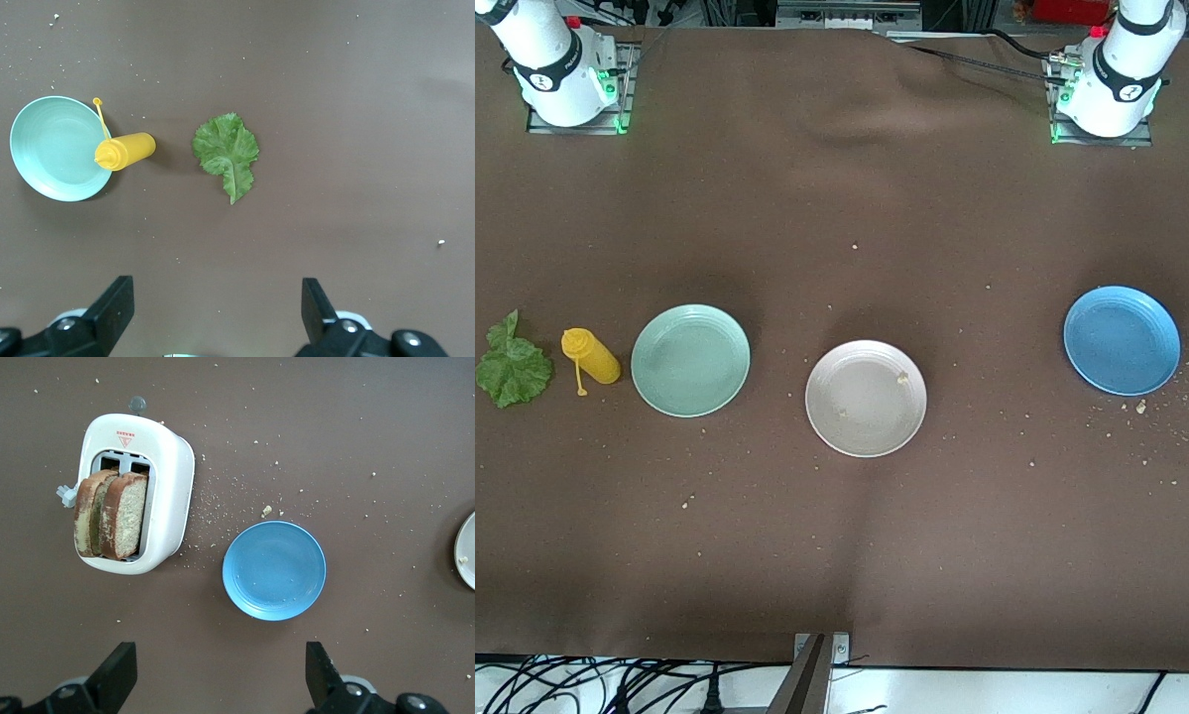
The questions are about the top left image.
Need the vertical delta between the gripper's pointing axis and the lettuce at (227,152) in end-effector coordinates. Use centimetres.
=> Up: 6.6cm.
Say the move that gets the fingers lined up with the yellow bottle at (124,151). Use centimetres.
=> Left: 15.4cm, up: 7.1cm.
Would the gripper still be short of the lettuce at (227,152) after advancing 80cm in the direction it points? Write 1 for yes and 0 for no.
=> 0
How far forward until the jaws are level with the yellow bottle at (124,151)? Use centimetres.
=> 26.5cm.
